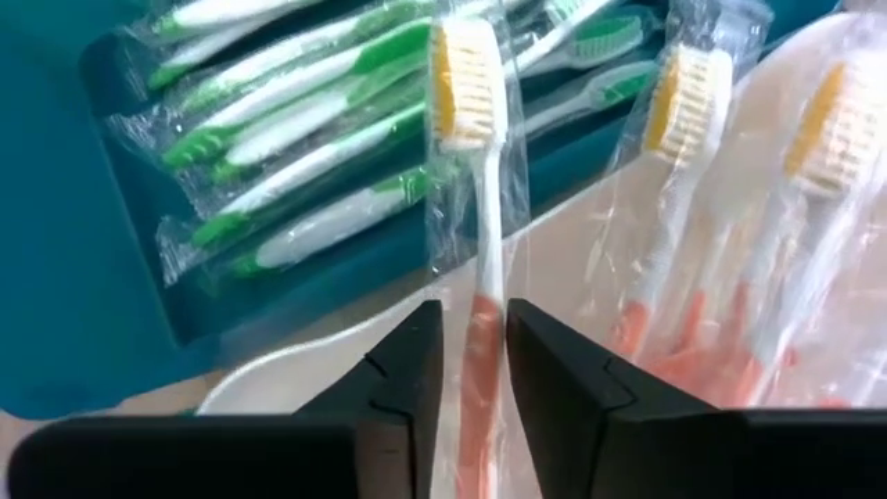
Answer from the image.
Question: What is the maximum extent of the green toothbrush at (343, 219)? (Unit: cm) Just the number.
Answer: 7.8

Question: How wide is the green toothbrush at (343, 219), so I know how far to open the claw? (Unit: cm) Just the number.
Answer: 1.4

